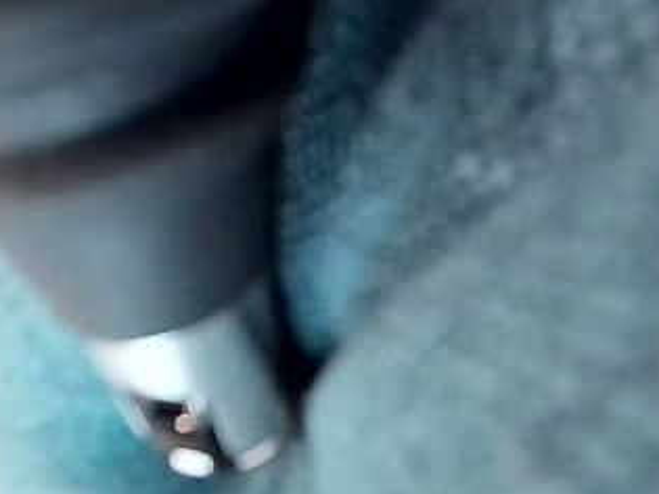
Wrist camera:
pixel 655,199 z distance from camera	2 inches.
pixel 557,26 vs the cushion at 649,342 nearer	The cushion at 649,342.
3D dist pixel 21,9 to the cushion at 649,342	3 inches.
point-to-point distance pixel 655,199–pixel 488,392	1 inch.
